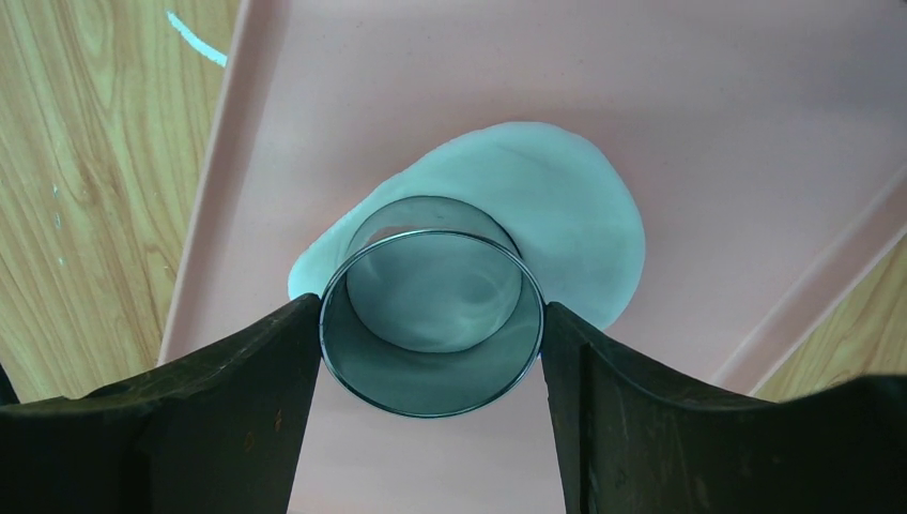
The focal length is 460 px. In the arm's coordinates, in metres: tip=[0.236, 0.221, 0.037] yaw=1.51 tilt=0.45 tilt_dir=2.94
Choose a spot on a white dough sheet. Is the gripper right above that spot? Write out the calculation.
White dough sheet: pixel (521, 168)
Where the gripper would land: (429, 284)
Offset right in the image ~ 0.032 m
Offset up in the image ~ 0.040 m
Image right, in the arm's axes = (cos(yaw), sin(yaw)) = (cos(1.51), sin(1.51)) = (0.061, 0.998)
Image up, in the arm's axes = (-sin(yaw), cos(yaw)) = (-0.998, 0.061)
Move = offset right * image right + offset up * image up = 0.032 * (0.061, 0.998) + 0.040 * (-0.998, 0.061) = (-0.038, 0.034) m
Goal = tip + move = (0.236, 0.221) + (-0.038, 0.034) = (0.198, 0.255) m
Length of the move = sqrt((-0.038)**2 + 0.034**2) = 0.051 m
Lined up (within 0.02 m)? 0.051 >= 0.02, so no
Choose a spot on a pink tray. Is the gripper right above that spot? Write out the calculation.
Pink tray: pixel (735, 96)
Where the gripper would land: (429, 284)
Offset right in the image ~ 0.100 m
Offset up in the image ~ 0.062 m
Image right, in the arm's axes = (cos(yaw), sin(yaw)) = (cos(1.51), sin(1.51)) = (0.061, 0.998)
Image up, in the arm's axes = (-sin(yaw), cos(yaw)) = (-0.998, 0.061)
Move = offset right * image right + offset up * image up = 0.100 * (0.061, 0.998) + 0.062 * (-0.998, 0.061) = (-0.056, 0.104) m
Goal = tip + move = (0.236, 0.221) + (-0.056, 0.104) = (0.180, 0.325) m
Length of the move = sqrt((-0.056)**2 + 0.104**2) = 0.118 m
Lined up (within 0.02 m)? 0.118 >= 0.02, so no
